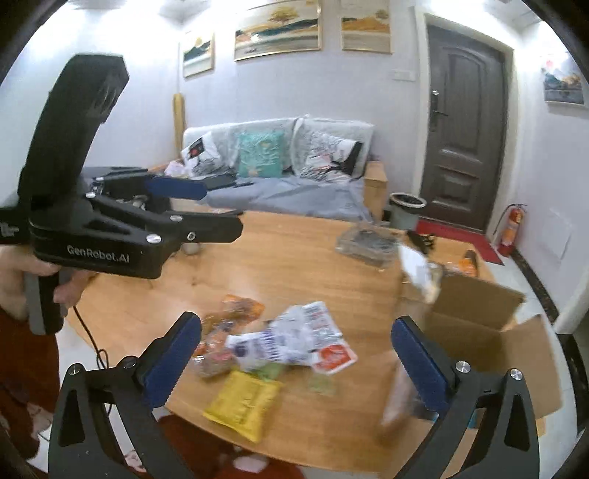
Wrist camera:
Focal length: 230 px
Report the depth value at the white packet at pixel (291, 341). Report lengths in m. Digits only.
0.306
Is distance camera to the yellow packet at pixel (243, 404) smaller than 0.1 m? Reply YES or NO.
NO
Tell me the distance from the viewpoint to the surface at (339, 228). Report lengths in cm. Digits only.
68.9
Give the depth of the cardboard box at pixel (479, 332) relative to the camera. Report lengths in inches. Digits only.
8.3
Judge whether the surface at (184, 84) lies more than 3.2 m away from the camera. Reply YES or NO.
NO
